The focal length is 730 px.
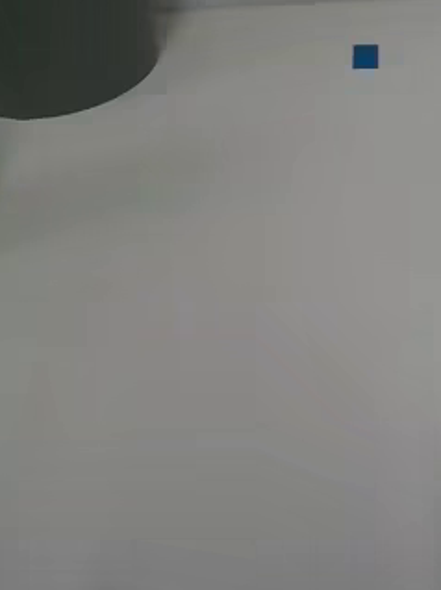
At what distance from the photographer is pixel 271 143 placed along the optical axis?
45.8 cm

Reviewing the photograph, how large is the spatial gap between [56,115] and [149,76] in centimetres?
7.9

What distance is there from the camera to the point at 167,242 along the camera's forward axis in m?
0.402

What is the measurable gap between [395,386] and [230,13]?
0.406 meters

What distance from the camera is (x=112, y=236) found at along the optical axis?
0.411 m

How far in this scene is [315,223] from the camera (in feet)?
1.309

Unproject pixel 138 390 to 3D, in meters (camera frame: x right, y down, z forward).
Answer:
(-0.037, 0.041, 0.333)

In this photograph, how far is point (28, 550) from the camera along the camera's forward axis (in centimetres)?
28.6

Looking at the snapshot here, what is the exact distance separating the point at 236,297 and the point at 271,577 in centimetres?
13.7

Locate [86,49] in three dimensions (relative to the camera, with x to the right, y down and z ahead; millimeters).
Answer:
(-92, -168, 481)

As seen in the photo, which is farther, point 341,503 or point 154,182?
point 154,182

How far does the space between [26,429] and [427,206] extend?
0.774 ft

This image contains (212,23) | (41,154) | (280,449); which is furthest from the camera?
(212,23)

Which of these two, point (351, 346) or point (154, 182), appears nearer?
point (351, 346)

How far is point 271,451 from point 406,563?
0.065 metres

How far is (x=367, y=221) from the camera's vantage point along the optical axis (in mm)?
396

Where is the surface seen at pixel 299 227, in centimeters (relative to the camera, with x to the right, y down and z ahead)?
(4.3, -3.8, 39.9)

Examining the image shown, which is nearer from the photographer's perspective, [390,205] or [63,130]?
[390,205]

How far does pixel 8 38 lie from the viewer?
46.1 centimetres

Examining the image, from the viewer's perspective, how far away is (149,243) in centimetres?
40.2

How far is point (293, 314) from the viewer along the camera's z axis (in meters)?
0.355

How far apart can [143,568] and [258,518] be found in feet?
0.148

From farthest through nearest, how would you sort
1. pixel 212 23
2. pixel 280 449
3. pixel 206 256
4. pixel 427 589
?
pixel 212 23 → pixel 206 256 → pixel 280 449 → pixel 427 589
